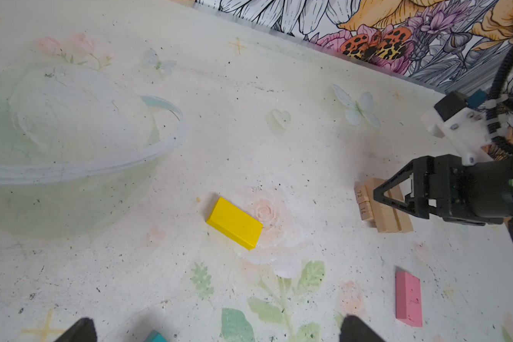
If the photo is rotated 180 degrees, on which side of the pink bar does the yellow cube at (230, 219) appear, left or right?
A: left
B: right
B
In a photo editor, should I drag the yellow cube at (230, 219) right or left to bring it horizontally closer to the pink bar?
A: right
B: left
A
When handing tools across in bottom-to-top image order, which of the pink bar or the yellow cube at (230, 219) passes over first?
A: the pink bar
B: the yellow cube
A
